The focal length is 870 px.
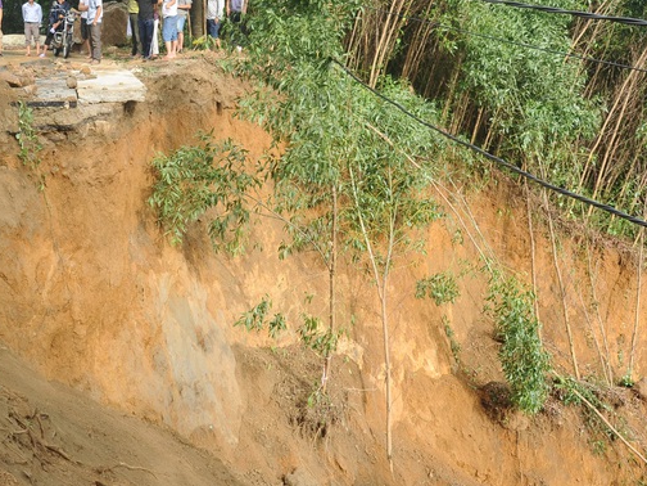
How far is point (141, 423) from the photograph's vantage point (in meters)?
7.76

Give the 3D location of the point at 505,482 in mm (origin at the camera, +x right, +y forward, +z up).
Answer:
(2372, 11849, -3170)

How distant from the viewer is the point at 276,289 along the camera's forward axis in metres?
10.8

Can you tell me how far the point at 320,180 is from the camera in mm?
9261

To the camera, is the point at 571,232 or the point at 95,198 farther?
the point at 571,232

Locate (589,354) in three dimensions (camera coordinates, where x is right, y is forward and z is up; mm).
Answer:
(4290, 14890, -1824)

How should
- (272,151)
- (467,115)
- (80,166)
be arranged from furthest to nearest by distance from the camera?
1. (467,115)
2. (272,151)
3. (80,166)

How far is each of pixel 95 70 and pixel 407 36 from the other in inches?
240

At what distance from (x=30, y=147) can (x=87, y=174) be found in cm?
69

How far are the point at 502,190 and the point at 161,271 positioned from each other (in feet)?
23.8

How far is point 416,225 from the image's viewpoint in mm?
10658

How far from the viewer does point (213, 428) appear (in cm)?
885

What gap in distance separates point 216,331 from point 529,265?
690cm

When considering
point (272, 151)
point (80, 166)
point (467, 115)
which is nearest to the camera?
point (80, 166)

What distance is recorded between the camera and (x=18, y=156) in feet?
25.7

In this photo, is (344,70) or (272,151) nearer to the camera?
(344,70)

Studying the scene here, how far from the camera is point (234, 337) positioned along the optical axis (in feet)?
32.2

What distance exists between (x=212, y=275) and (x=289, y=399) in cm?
165

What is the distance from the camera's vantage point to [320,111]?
9.02 m

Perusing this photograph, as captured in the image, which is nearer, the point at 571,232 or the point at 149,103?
the point at 149,103

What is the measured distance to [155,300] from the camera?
8824 millimetres

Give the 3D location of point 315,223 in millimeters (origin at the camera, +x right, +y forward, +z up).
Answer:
(-110, 10373, 232)

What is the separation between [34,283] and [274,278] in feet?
12.3
